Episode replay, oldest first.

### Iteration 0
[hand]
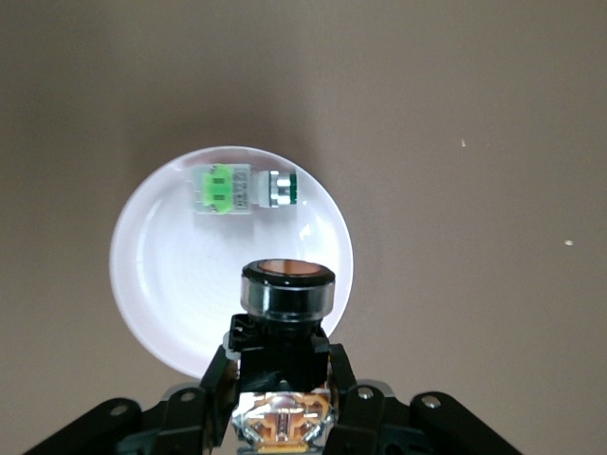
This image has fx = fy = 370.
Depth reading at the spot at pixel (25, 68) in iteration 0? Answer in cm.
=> 27.9 cm

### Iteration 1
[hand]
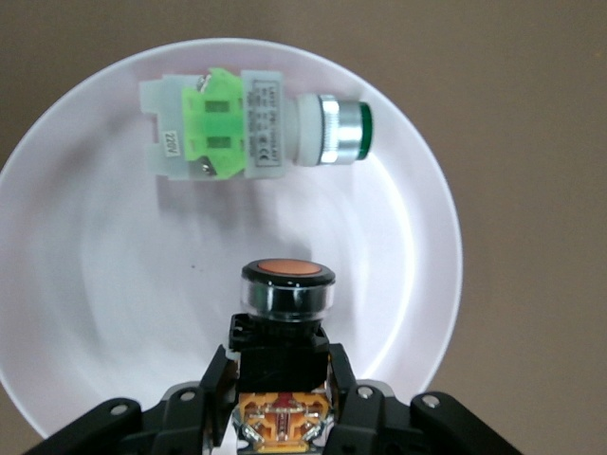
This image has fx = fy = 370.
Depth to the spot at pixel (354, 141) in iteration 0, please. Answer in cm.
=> 29.8 cm
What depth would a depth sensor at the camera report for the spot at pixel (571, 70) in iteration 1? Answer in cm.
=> 18.3 cm

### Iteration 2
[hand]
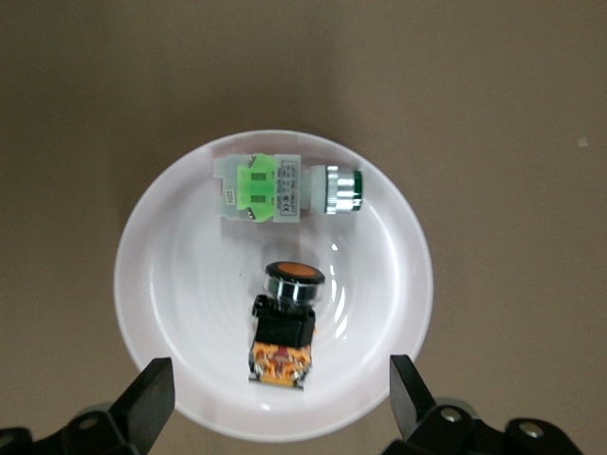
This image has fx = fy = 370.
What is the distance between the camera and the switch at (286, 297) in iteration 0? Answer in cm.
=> 13.3 cm
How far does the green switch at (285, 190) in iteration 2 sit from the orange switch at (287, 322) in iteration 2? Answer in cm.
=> 7.6 cm
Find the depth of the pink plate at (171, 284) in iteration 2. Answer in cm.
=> 23.0 cm
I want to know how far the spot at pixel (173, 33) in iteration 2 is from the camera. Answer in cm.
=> 22.0 cm
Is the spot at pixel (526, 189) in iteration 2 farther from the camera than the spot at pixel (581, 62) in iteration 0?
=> No
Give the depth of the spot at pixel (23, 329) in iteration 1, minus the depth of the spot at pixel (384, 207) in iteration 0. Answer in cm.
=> -16.5 cm
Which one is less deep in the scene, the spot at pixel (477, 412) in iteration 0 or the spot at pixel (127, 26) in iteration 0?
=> The spot at pixel (127, 26) in iteration 0
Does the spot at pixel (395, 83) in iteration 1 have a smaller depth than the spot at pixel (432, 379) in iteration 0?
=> Yes
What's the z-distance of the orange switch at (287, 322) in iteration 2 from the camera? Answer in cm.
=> 21.0 cm
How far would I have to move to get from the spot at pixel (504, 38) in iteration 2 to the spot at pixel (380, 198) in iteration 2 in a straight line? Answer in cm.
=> 12.4 cm
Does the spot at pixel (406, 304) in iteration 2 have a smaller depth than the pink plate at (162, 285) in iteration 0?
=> Yes
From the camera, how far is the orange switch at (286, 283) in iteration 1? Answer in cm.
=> 13.0 cm
